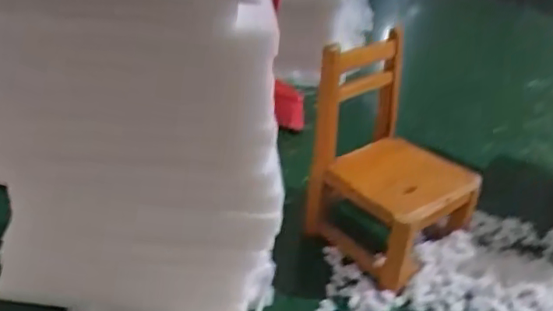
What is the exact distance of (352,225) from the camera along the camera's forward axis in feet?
4.286

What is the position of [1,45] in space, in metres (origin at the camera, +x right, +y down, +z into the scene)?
(-0.305, -0.122, 0.647)

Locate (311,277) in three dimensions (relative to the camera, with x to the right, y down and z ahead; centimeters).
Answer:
(7.8, 27.3, 130.9)

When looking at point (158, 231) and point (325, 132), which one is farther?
point (325, 132)

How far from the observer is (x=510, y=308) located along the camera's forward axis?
1105mm

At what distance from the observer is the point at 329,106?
1185mm

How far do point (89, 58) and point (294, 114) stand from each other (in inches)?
48.73

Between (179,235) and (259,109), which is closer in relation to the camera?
(259,109)

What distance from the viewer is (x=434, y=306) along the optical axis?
1.093m

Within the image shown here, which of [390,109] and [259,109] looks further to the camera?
[390,109]

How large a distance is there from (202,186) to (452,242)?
2.029 feet

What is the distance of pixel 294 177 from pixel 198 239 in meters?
0.745

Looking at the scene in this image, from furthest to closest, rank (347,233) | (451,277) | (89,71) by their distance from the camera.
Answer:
(347,233)
(451,277)
(89,71)

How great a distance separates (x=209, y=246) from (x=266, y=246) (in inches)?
2.96

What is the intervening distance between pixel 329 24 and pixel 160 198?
122.5 centimetres

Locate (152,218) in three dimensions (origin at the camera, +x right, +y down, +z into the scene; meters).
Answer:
(-0.163, 0.084, 0.768)

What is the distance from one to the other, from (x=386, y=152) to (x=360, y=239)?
0.238 meters

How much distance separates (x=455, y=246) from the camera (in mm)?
1158

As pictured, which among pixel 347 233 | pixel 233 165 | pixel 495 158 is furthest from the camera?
pixel 495 158

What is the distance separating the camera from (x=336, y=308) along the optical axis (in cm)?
106.7

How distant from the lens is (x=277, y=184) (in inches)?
29.74

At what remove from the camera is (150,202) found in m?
0.762

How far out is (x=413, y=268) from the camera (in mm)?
1148
